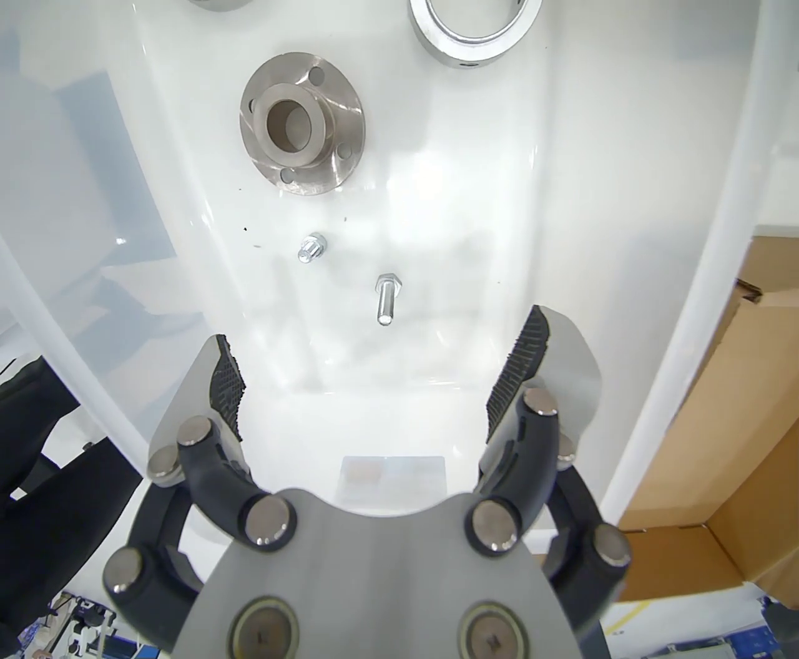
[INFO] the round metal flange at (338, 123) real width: 5.7cm
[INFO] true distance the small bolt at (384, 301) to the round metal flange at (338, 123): 8.7cm
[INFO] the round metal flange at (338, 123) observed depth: 12.9cm
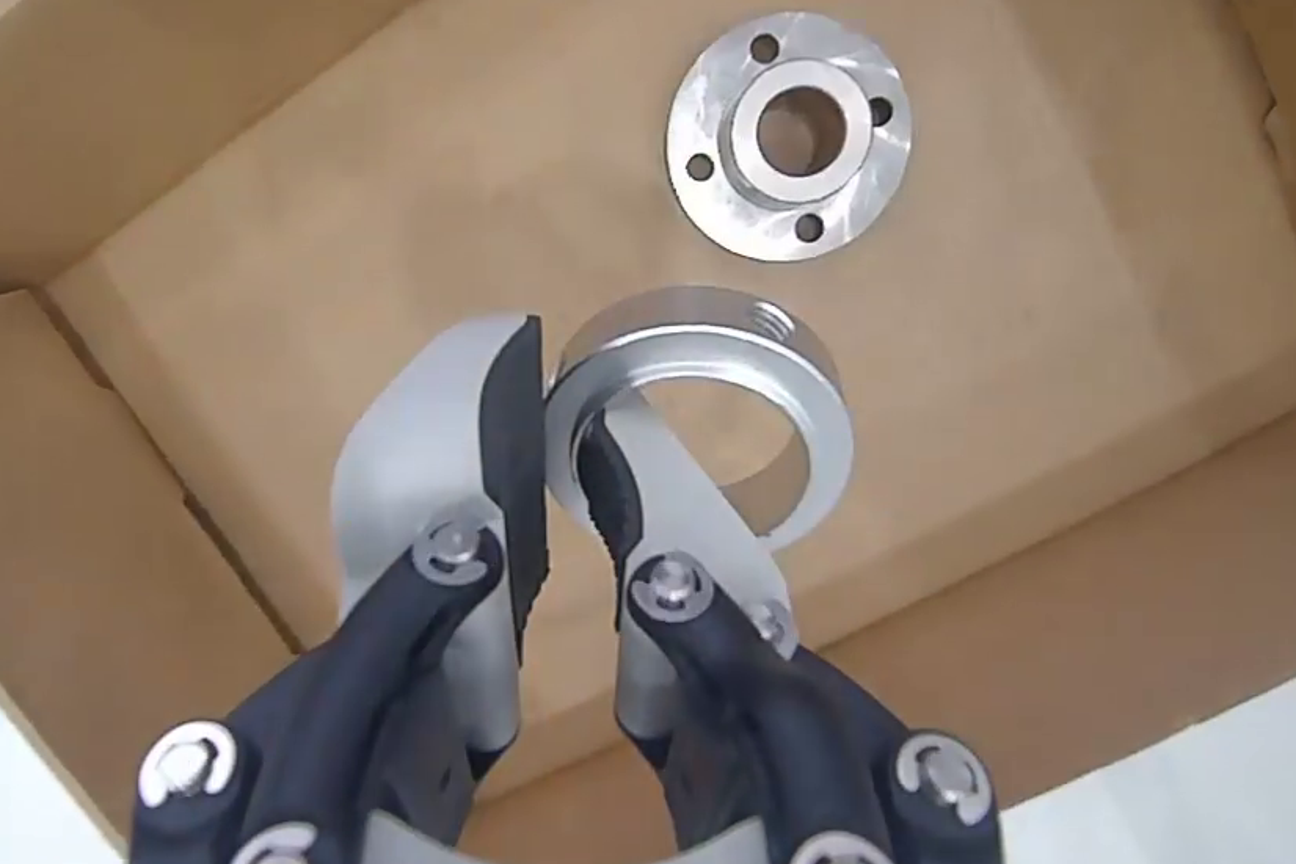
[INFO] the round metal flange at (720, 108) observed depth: 17.4cm
